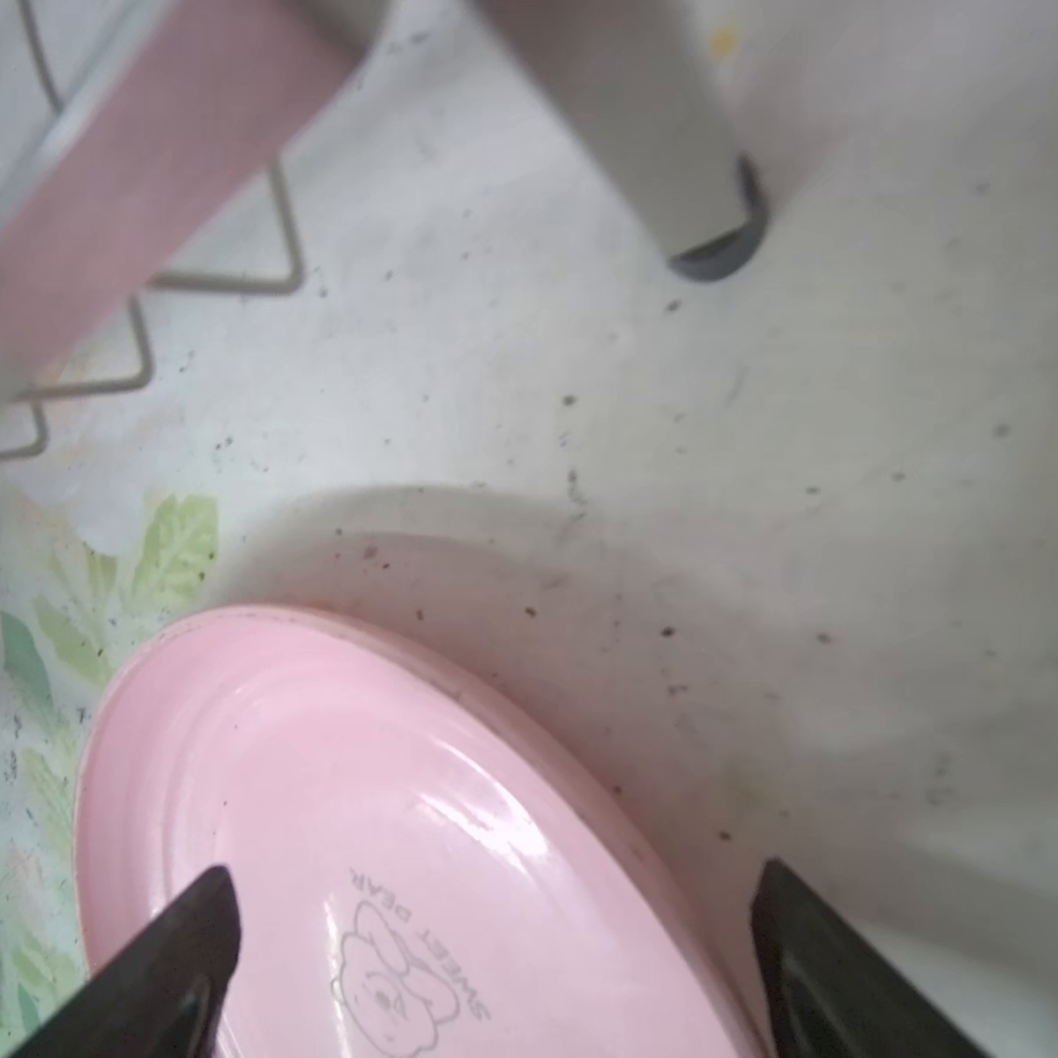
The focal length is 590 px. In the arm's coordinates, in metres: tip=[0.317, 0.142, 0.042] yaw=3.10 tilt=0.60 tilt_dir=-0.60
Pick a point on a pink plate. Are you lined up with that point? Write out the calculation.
Pink plate: pixel (460, 905)
Where the gripper would land, going straight down: (563, 811)
Gap right in the picture ≈ -0.027 m
Gap up in the picture ≈ -0.031 m
Picture right, in the arm's axes = (cos(yaw), sin(yaw)) = (cos(3.10), sin(3.10)) = (-0.999, 0.042)
Picture up, in the arm's axes = (-sin(yaw), cos(yaw)) = (-0.042, -0.999)
Move = gap right × picture right + gap up × picture up = -0.027 × (-0.999, 0.042) + (-0.031) × (-0.042, -0.999) = (0.028, 0.030) m
Target = tip + move = (0.317, 0.142) + (0.028, 0.030) = (0.345, 0.172) m
Distance to move = √(0.028² + 0.030²) = 0.041 m
Lined up (within 0.02 m)? 0.041 ≥ 0.02, so no
